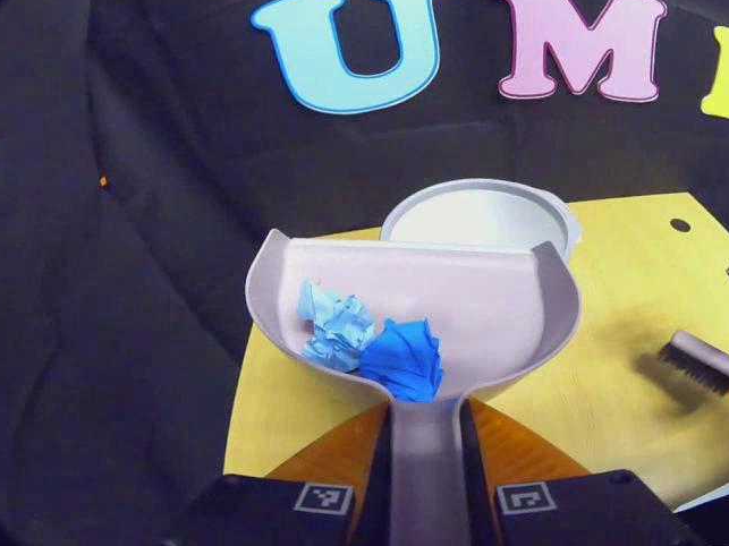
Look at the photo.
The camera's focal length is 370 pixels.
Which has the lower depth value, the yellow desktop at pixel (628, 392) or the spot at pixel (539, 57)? yellow desktop at pixel (628, 392)
